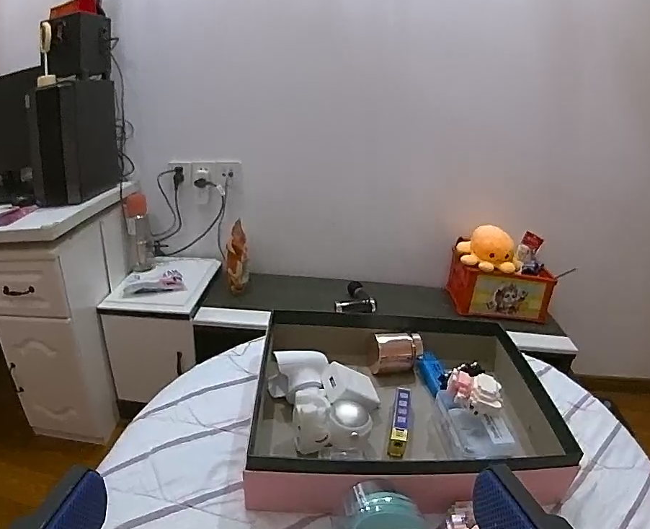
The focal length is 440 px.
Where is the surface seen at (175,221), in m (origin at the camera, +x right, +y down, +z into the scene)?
(-0.513, -0.161, 1.483)

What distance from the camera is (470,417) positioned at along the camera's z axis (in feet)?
1.236

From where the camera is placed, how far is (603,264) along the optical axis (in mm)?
1512

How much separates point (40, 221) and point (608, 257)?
1.918 meters

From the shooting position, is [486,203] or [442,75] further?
[486,203]

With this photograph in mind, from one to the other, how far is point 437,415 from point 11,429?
1.495m

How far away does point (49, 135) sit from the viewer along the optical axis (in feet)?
3.439

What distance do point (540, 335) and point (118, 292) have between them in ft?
4.338

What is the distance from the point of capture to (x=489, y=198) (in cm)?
145.1

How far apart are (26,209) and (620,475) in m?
1.465

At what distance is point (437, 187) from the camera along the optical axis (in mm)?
1441

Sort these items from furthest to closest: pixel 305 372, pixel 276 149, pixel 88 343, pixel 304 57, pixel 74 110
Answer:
1. pixel 276 149
2. pixel 304 57
3. pixel 88 343
4. pixel 74 110
5. pixel 305 372

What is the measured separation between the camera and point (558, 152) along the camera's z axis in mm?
1381

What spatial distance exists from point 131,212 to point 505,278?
120.0cm

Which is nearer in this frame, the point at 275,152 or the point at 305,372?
the point at 305,372

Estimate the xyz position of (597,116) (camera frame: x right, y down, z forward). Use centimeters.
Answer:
(97.7, -57.1, 132.5)

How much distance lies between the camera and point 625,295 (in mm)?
1548

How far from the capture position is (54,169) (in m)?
1.085

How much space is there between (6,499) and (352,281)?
1.325 m

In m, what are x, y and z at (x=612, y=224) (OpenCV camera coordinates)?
(1.110, -0.200, 1.457)

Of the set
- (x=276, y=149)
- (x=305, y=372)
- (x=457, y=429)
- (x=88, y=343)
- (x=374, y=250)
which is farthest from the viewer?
(x=374, y=250)

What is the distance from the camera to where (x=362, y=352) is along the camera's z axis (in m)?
0.512

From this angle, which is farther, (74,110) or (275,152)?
(275,152)
